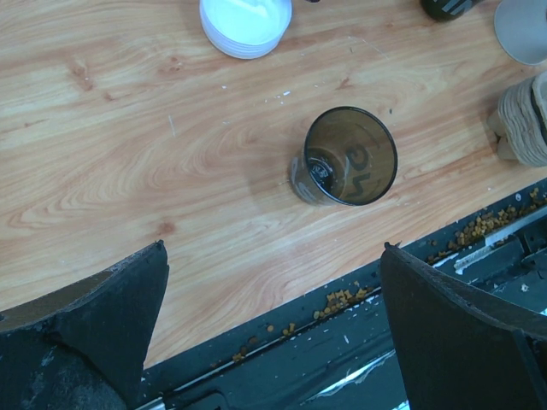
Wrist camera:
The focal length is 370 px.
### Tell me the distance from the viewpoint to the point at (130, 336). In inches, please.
4.3 inches

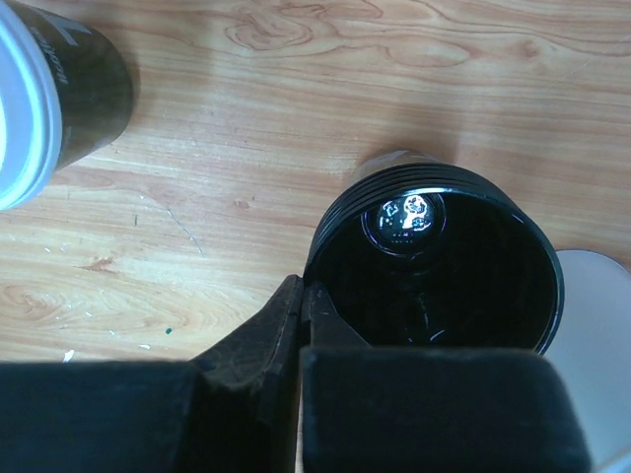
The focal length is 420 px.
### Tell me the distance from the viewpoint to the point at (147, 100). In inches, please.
9.5 inches

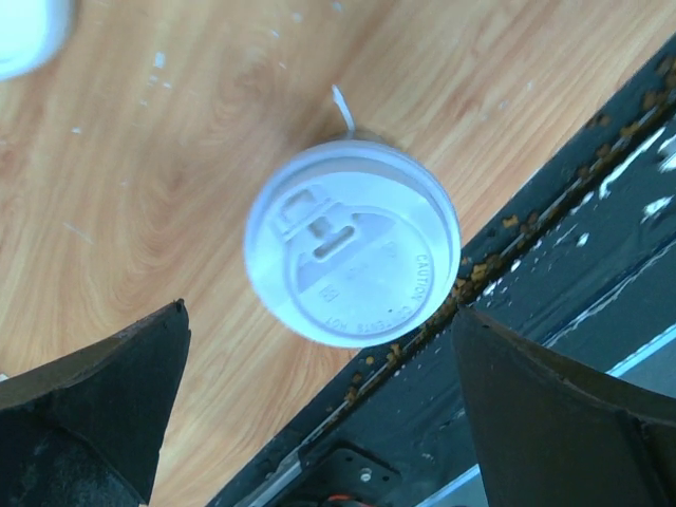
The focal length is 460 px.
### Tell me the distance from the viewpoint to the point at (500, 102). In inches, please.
10.0 inches

